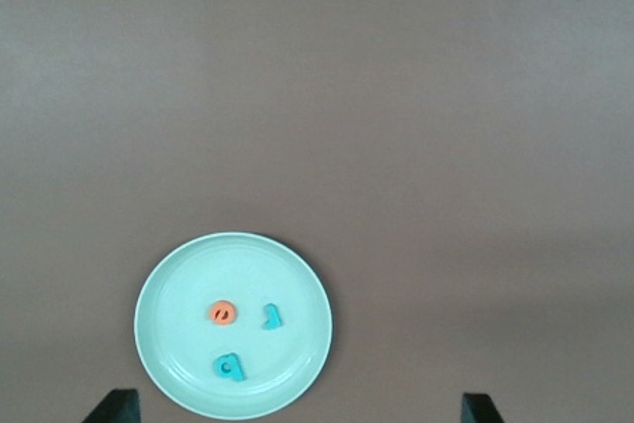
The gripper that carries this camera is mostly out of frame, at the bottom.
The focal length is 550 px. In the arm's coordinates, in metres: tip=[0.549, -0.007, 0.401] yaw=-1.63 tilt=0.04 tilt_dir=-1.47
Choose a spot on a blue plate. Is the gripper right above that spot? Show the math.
Blue plate: at (243, 370)
Spot straight below the gripper: (313, 221)
Offset right in the picture ≈ -0.077 m
Offset up in the picture ≈ -0.157 m
Picture right, in the arm's axes = (cos(yaw), sin(yaw)) = (cos(-1.63), sin(-1.63)) = (-0.059, -0.998)
Picture up, in the arm's axes = (-sin(yaw), cos(yaw)) = (0.998, -0.059)
Move = offset right × picture right + offset up × picture up = -0.077 × (-0.059, -0.998) + (-0.157) × (0.998, -0.059) = (-0.152, 0.086) m
Goal = tip + move = (0.549, -0.007) + (-0.152, 0.086) = (0.397, 0.079) m
Distance to move = √((-0.152)² + 0.086²) = 0.175 m
Lined up (within 0.02 m)? 0.175 ≥ 0.02, so no
